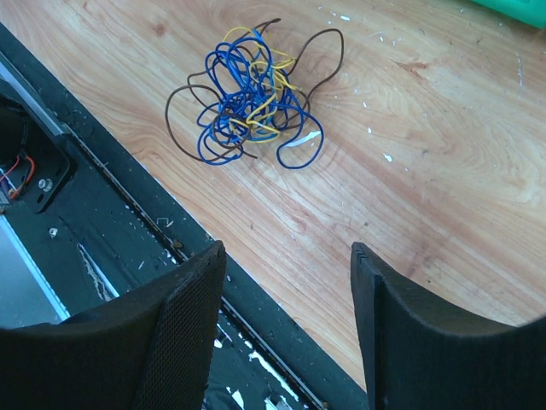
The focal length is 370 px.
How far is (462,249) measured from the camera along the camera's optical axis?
23.1 cm

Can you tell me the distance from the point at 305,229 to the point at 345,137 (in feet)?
0.253

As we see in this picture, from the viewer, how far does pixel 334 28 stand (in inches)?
11.70

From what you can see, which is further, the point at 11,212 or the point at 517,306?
the point at 11,212

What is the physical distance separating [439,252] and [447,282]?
2.0cm

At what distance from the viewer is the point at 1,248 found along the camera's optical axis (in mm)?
433

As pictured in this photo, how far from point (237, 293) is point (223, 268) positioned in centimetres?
16.6

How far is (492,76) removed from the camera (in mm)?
238

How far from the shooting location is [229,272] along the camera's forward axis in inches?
12.19

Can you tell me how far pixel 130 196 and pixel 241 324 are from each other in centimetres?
17.8

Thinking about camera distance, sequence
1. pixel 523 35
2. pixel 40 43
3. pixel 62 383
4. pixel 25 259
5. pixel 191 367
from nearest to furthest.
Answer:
pixel 62 383 < pixel 191 367 < pixel 523 35 < pixel 25 259 < pixel 40 43

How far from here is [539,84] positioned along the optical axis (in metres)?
0.225

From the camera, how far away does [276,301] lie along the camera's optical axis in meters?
0.283

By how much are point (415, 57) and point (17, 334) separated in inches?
11.26

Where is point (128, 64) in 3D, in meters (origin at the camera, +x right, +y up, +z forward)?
(-0.151, 0.148, 0.397)

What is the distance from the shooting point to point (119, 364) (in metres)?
0.065

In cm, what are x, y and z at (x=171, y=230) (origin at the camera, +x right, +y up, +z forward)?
(-9.4, -2.4, 35.2)

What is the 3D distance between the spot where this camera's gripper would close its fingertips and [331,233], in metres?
0.128

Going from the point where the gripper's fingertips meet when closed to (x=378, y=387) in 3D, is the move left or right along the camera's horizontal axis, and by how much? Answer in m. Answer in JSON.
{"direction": "right", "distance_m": 0.021}

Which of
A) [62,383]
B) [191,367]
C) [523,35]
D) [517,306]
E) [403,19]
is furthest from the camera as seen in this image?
[403,19]

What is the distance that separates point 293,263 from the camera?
0.281 meters

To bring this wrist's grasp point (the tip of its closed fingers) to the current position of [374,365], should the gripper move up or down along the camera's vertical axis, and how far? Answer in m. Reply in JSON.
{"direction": "down", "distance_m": 0.025}

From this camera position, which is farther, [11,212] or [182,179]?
[11,212]

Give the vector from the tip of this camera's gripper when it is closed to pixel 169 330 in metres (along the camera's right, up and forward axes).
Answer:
(-0.031, -0.011, -0.061)

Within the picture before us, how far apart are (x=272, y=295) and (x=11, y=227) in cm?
32.5

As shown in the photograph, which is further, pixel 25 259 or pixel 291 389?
pixel 25 259

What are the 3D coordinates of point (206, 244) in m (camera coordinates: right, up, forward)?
(-0.058, -0.035, 0.330)
